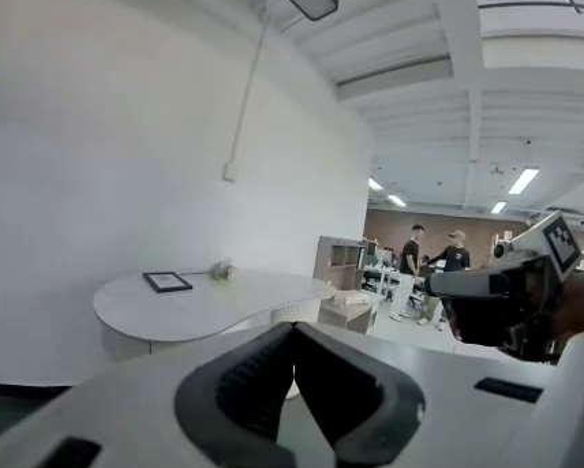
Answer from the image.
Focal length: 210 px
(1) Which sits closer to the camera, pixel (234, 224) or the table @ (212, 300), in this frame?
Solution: the table @ (212, 300)
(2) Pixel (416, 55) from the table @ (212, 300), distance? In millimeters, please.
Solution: 2250mm
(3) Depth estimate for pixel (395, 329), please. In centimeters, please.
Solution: 305.0cm
